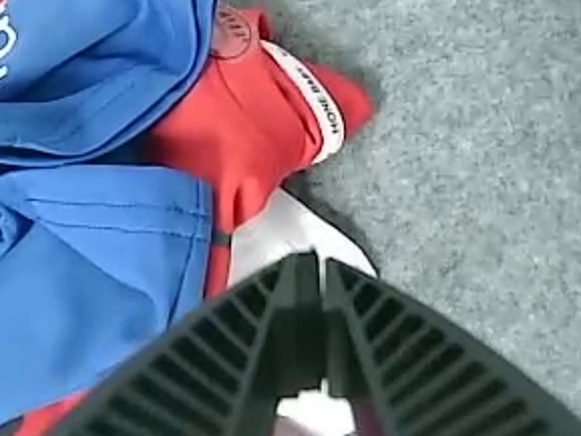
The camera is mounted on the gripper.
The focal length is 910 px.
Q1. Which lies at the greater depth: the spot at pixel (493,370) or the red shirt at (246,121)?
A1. The red shirt at (246,121)

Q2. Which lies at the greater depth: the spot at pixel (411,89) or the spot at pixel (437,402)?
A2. The spot at pixel (411,89)

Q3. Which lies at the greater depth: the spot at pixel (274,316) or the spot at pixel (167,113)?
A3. The spot at pixel (167,113)

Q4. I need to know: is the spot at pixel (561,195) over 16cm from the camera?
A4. Yes

